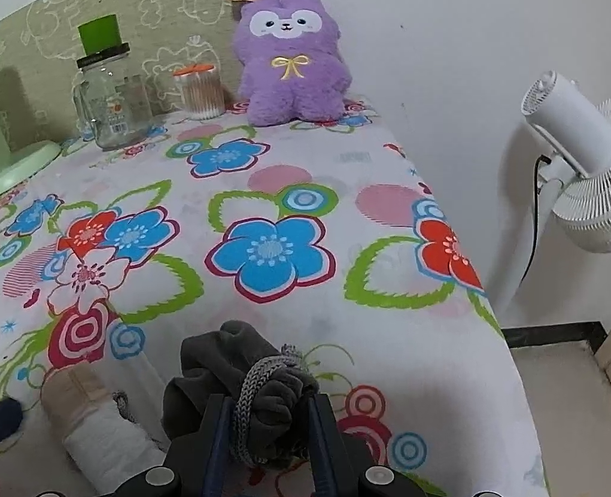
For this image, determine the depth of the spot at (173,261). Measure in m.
0.23
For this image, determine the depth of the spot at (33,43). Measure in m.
0.44
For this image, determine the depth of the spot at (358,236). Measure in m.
0.24
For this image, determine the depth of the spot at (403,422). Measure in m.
0.14
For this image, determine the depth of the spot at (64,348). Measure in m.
0.18
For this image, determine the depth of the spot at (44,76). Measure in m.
0.48
